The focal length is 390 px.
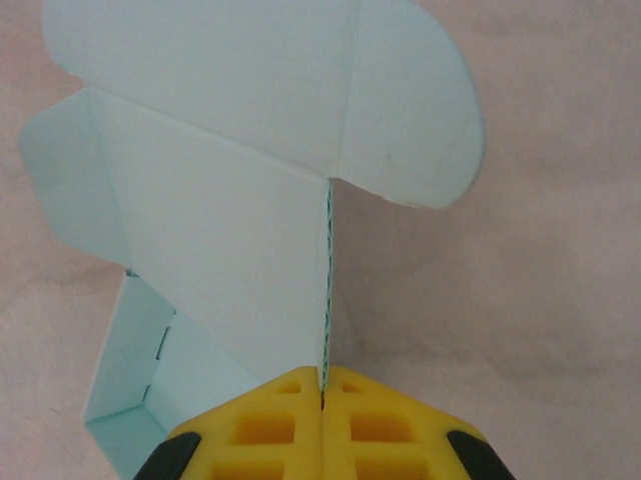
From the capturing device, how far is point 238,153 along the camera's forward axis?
11.9 centimetres

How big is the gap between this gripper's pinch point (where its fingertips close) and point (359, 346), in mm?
112

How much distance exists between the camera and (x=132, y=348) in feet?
0.751

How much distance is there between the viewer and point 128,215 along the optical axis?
184 mm

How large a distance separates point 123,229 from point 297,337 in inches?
4.50

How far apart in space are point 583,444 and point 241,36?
0.628 ft

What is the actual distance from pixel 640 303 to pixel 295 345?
0.132m

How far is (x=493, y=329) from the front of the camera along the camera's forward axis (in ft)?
0.565

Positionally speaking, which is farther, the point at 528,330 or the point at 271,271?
the point at 528,330

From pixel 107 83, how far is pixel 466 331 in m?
0.183

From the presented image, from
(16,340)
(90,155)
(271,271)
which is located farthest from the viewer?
(16,340)

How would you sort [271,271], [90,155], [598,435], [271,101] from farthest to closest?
[90,155], [598,435], [271,271], [271,101]

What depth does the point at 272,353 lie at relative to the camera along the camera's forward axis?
141 millimetres

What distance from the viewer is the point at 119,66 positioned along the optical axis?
0.143 m

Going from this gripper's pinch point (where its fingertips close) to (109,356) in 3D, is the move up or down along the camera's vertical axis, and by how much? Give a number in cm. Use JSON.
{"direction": "down", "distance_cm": 3.1}

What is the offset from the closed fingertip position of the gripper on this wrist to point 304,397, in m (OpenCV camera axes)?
(-0.004, -0.005, -0.017)

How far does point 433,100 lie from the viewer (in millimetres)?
77

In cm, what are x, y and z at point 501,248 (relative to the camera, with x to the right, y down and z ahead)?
(8.2, 0.3, 17.2)

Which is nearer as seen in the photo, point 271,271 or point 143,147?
point 271,271

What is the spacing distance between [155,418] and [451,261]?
7.95 inches

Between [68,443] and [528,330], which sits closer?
[528,330]

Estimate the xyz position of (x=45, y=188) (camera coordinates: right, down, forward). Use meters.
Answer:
(-0.133, -0.026, 0.192)

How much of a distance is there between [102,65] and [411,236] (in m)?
0.150

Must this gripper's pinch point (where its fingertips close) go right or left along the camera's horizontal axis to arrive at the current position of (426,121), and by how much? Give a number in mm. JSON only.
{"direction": "right", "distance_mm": 21}

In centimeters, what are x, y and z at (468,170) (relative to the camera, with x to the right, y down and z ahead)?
(3.0, -1.4, 7.8)

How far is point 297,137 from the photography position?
10.2 cm

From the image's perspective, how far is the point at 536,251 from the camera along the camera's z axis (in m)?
0.166
